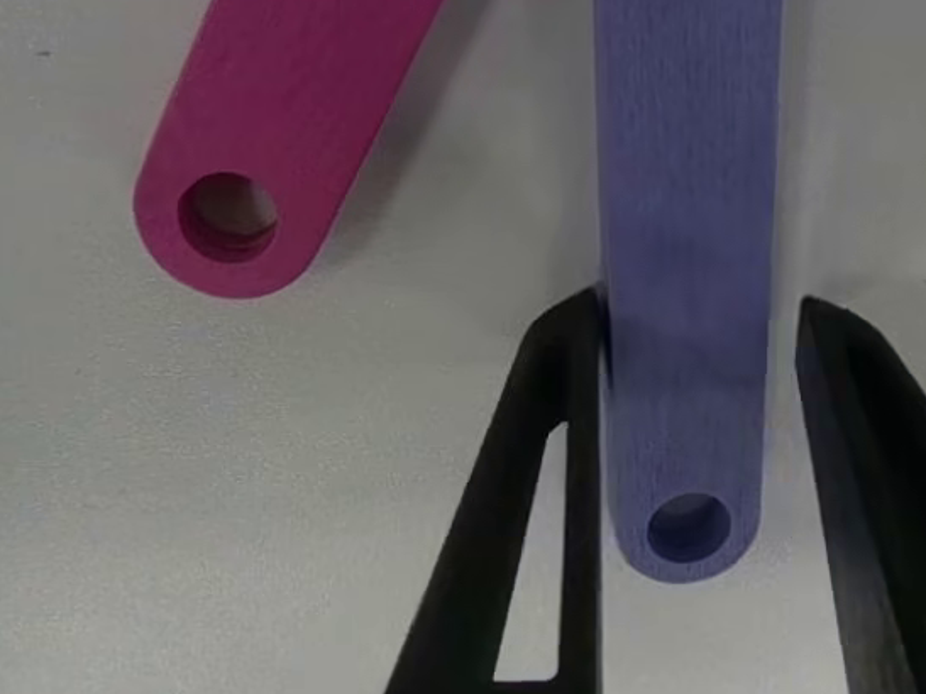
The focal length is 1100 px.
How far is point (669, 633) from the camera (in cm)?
14.1
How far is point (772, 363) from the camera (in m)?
0.122
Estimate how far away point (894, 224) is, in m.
0.119
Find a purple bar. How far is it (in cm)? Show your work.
Pixel: (686, 168)
Opposite edges: (600, 180), (777, 180)
Apparent size = 777 - 600 = 177 px
True size: about 1.7 cm
Distance from the camera = focal length * true size / apparent size = 1100 * 1.7 / 177 = 10.6 cm
